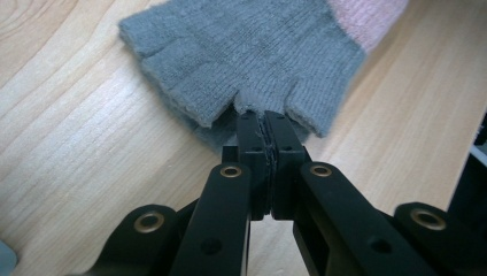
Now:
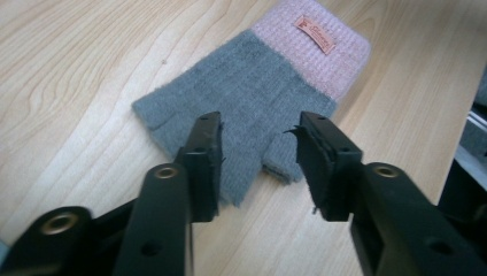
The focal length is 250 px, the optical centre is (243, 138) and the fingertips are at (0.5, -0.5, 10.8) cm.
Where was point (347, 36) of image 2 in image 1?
out of view
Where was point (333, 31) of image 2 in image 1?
out of view
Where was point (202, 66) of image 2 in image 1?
out of view
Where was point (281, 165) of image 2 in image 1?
[307, 114]
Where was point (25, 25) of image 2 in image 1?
out of view
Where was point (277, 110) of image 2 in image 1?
[302, 51]
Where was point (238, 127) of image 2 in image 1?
[257, 61]
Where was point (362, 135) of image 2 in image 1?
[382, 99]
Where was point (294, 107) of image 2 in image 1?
[319, 51]
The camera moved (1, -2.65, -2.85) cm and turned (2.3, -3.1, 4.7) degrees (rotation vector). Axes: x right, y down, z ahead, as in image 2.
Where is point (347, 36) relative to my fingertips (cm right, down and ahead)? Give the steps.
Same point in image 1: out of view, so can't triangulate
Estimated depth ~ 18.3 cm
Right of the camera = (x - centre x) * depth / focal length = (347 - 243) * 18.3 / 250 = 7.6 cm
Down from the camera = (y - centre y) * depth / focal length = (36 - 138) * 18.3 / 250 = -7.5 cm
From the fingertips = (right, down, depth) - fingertips = (7.6, -7.5, 18.3) - (0.5, -0.5, 10.8) = (7.1, -7.0, 7.5) cm
Between the fingers? no
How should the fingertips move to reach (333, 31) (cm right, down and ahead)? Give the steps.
Same point in image 1: out of view, so can't triangulate
Estimated depth ~ 18.2 cm
Right of the camera = (x - centre x) * depth / focal length = (333 - 243) * 18.2 / 250 = 6.6 cm
Down from the camera = (y - centre y) * depth / focal length = (31 - 138) * 18.2 / 250 = -7.8 cm
From the fingertips = (right, down, depth) - fingertips = (6.6, -7.8, 18.2) - (0.5, -0.5, 10.8) = (6.1, -7.3, 7.4) cm
Between the fingers? no
